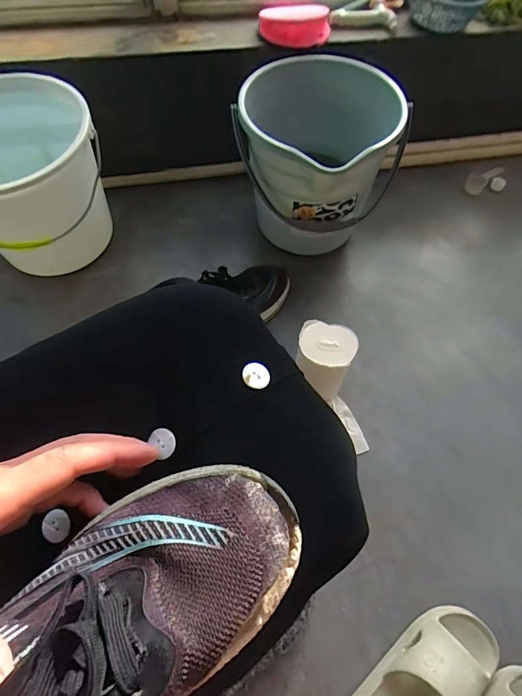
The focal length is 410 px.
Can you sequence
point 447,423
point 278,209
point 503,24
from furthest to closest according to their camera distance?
point 503,24 > point 278,209 > point 447,423

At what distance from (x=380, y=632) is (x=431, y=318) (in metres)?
0.56

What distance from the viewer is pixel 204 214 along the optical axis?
3.000 ft

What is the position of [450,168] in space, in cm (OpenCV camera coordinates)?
(48.5, -45.9, 103.6)

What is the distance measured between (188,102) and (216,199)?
199 mm

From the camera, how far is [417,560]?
2.064 ft

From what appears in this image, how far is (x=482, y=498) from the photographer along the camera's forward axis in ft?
2.20

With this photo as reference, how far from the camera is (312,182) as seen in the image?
696 mm

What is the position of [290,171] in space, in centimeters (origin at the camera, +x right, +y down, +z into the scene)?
(5.1, -30.4, 69.8)

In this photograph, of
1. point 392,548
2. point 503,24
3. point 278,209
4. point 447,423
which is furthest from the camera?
point 503,24

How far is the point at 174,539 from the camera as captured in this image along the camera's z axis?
19.8cm

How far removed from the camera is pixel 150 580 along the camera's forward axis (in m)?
0.19

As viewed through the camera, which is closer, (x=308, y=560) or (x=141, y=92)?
(x=308, y=560)

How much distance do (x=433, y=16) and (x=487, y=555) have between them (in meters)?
1.05

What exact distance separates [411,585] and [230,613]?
55.3 centimetres

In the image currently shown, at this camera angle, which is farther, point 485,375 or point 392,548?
point 485,375

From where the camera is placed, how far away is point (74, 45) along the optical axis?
720mm

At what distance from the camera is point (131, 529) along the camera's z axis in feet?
0.67

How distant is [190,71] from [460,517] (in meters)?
0.95

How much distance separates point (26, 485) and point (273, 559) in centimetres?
12.0

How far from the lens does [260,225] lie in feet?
2.86

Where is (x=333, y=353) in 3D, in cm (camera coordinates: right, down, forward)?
(11.3, 0.9, 63.2)

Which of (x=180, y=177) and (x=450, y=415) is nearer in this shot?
(x=450, y=415)
